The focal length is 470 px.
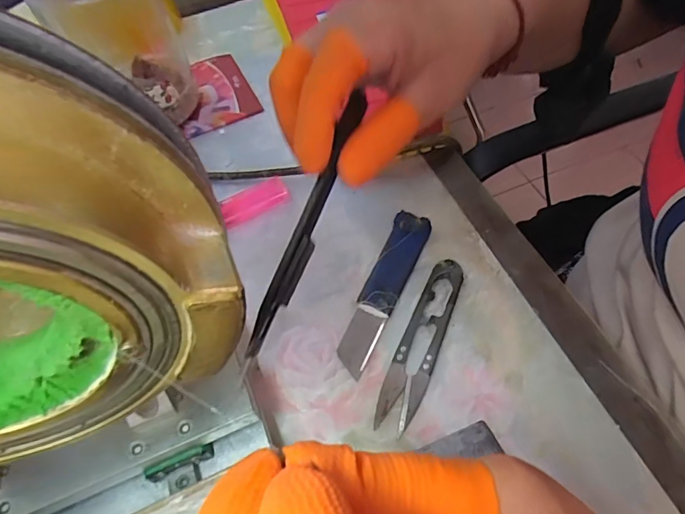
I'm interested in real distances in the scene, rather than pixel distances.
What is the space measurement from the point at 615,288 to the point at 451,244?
112 millimetres

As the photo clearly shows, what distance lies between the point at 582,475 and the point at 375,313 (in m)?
0.129

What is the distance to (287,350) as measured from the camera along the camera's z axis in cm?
26.0

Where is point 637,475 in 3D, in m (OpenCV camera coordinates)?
(0.135, 0.100, 0.199)

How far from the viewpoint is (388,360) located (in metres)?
0.250

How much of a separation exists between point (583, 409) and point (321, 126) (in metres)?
0.181

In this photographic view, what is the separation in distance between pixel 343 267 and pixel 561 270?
0.784 feet

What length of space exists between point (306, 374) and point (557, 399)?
130mm

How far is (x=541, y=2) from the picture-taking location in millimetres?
248

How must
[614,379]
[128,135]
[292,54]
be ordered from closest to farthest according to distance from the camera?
[128,135] → [292,54] → [614,379]

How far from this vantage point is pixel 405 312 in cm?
26.7

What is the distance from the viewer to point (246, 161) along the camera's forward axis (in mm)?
361

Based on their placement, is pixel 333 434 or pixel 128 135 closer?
pixel 128 135

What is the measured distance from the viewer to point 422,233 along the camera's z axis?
11.43 inches

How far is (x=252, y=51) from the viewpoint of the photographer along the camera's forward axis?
444mm

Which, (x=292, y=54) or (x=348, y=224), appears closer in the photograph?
(x=292, y=54)

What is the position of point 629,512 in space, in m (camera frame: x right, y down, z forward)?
(0.126, 0.112, 0.190)

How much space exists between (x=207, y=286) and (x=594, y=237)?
34.2 cm

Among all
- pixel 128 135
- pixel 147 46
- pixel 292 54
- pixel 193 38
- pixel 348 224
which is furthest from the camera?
pixel 193 38

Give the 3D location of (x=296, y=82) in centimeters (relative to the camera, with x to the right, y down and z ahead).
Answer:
(-1.8, -7.2, 20.4)

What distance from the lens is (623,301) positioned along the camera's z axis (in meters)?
0.278

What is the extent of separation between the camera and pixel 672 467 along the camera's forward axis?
20.0cm
